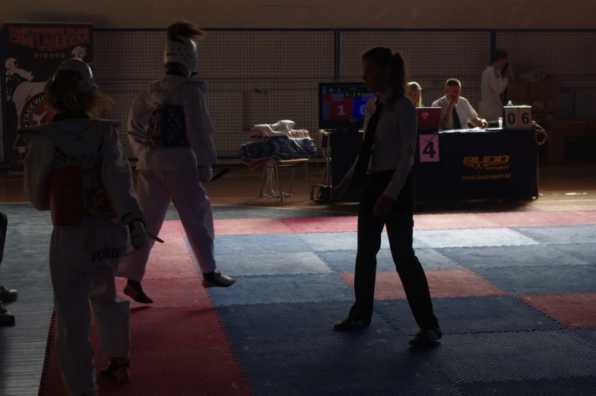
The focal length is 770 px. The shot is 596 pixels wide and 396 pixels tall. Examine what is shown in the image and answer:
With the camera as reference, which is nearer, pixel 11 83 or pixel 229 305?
pixel 229 305

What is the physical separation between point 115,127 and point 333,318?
6.38 ft

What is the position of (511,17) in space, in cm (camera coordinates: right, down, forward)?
(408, -345, 1470)

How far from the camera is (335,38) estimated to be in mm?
14086

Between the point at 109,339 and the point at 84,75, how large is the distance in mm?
1181

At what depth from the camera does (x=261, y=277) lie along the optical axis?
18.9 ft

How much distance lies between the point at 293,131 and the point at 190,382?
6942 mm

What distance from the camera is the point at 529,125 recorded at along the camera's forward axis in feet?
32.3

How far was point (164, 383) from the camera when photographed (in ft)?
11.9

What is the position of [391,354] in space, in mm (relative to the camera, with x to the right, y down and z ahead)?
(484, 814, 4008)

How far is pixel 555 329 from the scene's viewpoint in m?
4.43

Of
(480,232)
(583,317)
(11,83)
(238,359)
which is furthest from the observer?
(11,83)

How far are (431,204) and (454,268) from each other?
3761mm

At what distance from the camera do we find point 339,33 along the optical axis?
14.1 metres

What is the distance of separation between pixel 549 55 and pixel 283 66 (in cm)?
528

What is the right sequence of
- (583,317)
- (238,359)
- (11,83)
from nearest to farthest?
1. (238,359)
2. (583,317)
3. (11,83)

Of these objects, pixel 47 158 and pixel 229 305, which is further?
pixel 229 305

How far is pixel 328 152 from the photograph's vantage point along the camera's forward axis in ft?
32.5

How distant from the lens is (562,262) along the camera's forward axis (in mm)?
6227

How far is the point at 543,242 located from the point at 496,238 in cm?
43

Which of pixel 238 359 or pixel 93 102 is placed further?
pixel 238 359

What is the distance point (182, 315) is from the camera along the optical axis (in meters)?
4.79

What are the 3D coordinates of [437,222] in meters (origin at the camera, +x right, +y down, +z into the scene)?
(1.50, 0.26, 8.31)
